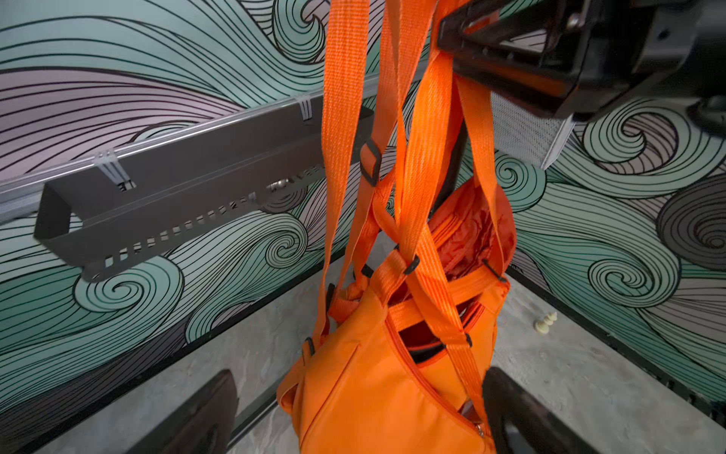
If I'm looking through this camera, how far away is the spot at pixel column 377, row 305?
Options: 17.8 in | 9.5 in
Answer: 9.5 in
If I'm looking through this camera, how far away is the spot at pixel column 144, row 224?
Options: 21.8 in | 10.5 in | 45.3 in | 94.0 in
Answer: 10.5 in
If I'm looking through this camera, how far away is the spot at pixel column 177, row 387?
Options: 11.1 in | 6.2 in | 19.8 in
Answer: 19.8 in
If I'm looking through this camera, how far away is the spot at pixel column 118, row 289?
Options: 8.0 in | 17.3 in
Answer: 17.3 in
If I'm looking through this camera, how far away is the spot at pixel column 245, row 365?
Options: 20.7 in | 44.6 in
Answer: 20.7 in
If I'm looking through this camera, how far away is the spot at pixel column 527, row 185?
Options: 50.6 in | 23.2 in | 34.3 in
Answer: 23.2 in
